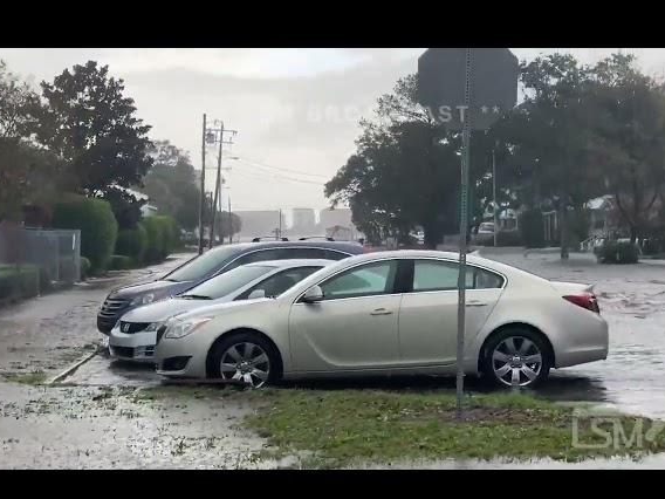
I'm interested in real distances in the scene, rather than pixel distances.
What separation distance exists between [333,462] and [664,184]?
51.1m

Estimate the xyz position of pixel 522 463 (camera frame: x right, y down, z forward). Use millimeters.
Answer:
(1311, 1472, 7453)

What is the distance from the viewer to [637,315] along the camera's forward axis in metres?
21.3

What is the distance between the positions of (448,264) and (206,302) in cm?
310

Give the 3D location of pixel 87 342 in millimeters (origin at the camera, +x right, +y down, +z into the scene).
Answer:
(-3871, 1469, 17041)

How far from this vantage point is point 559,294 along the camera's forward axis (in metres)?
11.6

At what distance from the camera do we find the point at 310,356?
1125 cm

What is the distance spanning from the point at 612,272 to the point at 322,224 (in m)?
23.4

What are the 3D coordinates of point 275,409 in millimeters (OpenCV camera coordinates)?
(-512, 1442, 9750)

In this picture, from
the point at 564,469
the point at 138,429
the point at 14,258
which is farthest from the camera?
the point at 14,258

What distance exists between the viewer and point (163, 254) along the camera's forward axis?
212 feet

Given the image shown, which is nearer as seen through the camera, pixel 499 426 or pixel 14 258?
pixel 499 426

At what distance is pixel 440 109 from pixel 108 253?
36.4m

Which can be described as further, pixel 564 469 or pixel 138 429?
pixel 138 429

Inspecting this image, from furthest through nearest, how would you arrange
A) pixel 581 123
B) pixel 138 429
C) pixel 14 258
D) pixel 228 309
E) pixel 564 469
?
pixel 581 123
pixel 14 258
pixel 228 309
pixel 138 429
pixel 564 469

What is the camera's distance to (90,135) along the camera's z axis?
5685 cm

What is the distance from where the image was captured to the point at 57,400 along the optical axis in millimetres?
10689

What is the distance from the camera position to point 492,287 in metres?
11.5

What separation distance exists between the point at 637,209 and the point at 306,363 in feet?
155

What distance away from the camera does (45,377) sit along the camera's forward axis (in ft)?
41.4

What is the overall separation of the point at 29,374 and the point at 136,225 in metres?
43.8

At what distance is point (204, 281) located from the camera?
46.8 feet

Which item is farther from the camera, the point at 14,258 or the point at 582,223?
the point at 582,223
